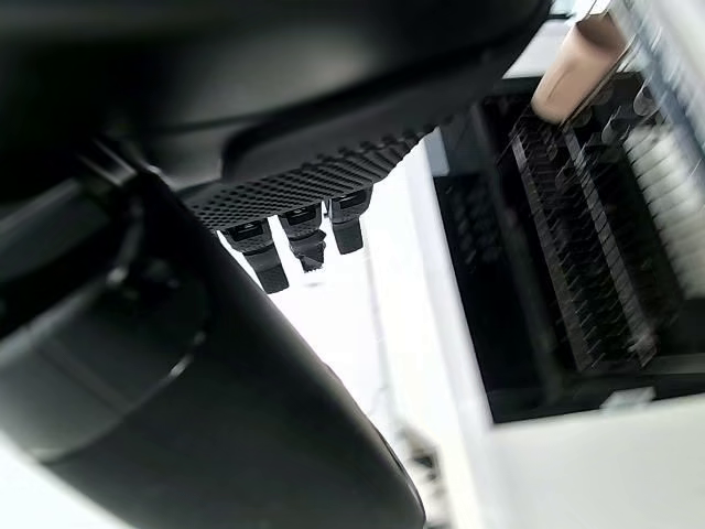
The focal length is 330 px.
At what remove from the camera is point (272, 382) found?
0.202ft

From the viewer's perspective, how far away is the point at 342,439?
72 millimetres

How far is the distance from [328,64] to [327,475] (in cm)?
7.7

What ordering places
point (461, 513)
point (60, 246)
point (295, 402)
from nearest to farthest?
point (60, 246) < point (295, 402) < point (461, 513)

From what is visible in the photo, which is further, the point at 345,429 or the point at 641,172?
the point at 641,172

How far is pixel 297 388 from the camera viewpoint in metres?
0.065

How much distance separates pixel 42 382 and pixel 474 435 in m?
0.428

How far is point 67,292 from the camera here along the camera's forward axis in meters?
0.045

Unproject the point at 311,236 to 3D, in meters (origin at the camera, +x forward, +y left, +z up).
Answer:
(0.151, 0.019, 0.018)

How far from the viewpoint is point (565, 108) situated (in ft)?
1.668

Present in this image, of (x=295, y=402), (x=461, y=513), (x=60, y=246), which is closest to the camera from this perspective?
(x=60, y=246)

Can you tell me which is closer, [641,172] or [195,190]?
[195,190]

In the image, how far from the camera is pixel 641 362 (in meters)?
0.421

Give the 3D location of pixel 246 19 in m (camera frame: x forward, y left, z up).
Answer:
(0.042, 0.014, 0.033)

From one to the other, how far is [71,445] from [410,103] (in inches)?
3.13

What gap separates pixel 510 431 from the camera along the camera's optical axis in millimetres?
404

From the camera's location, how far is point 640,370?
0.417 metres

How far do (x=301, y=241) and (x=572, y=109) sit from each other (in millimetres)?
561

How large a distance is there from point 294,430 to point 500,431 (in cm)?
42.2

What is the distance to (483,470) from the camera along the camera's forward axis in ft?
1.243

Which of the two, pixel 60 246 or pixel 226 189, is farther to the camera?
pixel 226 189

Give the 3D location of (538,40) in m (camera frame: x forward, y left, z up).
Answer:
(0.523, -0.294, 0.372)

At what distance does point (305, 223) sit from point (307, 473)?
0.089 m
